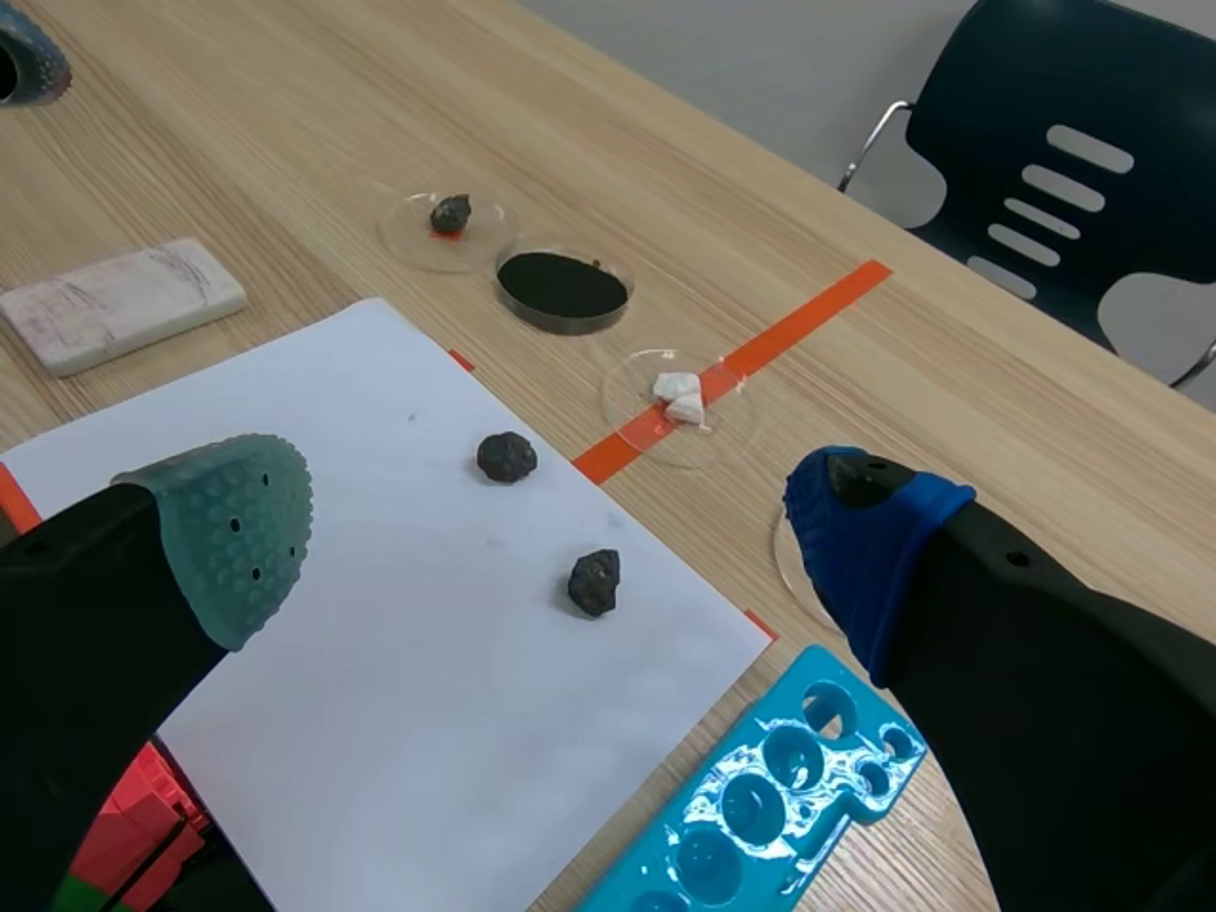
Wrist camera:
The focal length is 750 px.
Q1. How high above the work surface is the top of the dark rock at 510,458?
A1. 2.0 cm.

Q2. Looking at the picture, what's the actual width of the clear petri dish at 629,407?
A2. 8.9 cm.

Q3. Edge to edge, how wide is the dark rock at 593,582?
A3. 2.2 cm.

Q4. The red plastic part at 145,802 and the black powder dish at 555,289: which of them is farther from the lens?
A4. The black powder dish.

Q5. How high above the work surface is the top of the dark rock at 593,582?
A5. 1.9 cm.

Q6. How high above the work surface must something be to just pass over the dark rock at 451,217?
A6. 1.9 cm.

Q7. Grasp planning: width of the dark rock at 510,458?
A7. 2.5 cm.

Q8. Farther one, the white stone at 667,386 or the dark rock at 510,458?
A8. The white stone.

